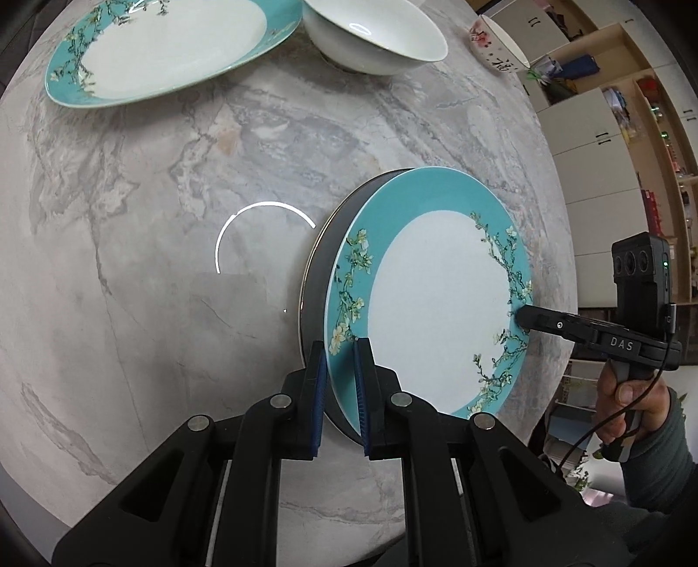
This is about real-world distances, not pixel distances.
Prompt: How far is point 208,226 to point 299,268? Roughly is fine.
Response: 65mm

Prompt: Camera distance of point 208,226? Roughly is fine.
Response: 153mm

Prompt: Report the depth value at point 274,57. Roughly is fine.
Response: 148mm

